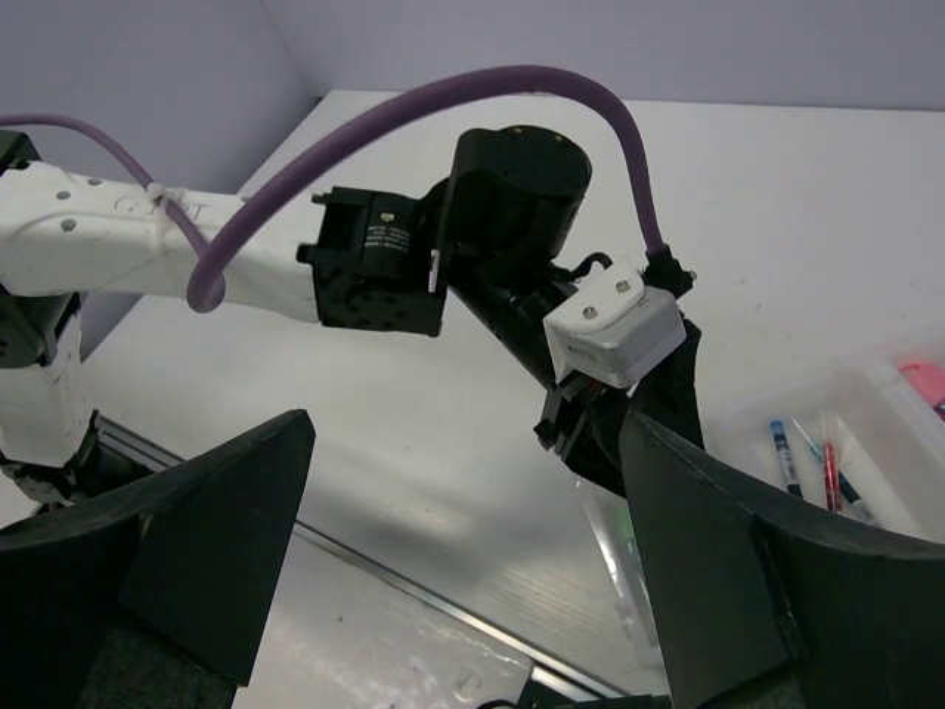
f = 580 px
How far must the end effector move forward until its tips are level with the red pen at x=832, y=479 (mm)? 131 millimetres
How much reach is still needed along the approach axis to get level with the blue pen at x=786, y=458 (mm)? 157 millimetres
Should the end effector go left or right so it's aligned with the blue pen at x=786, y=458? right
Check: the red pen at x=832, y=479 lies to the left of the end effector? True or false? false
